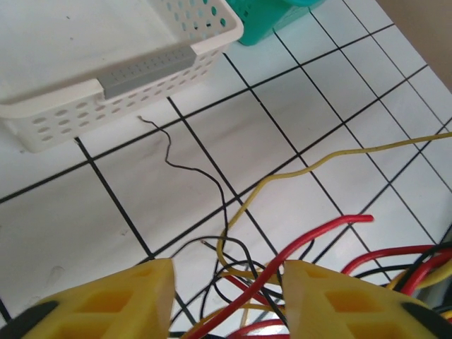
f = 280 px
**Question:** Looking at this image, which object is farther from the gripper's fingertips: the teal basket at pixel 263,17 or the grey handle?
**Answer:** teal basket

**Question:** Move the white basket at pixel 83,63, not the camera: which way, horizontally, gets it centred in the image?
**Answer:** right

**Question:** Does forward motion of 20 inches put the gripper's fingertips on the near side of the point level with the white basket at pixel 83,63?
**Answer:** No

